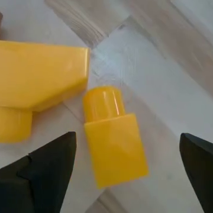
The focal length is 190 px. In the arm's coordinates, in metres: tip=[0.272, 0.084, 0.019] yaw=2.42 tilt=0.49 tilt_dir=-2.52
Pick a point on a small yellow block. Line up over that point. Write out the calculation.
Small yellow block: at (113, 137)
Spot straight below the gripper: (128, 139)
Error right in the image ≈ -0.008 m
Error up in the image ≈ 0.001 m
Image right, in the arm's axes = (cos(yaw), sin(yaw)) = (cos(2.42), sin(2.42)) = (-0.751, 0.661)
Image up, in the arm's axes = (-sin(yaw), cos(yaw)) = (-0.661, -0.751)
Move = error right · image right + error up · image up = -0.008 · (-0.751, 0.661) + 0.001 · (-0.661, -0.751) = (0.005, -0.006) m
Target = tip + move = (0.272, 0.084) + (0.005, -0.006) = (0.277, 0.078) m
Length of the move = √(0.005² + (-0.006)²) = 0.008 m
Lined up to begin with (within 0.02 m)? 0.008 < 0.02, so yes
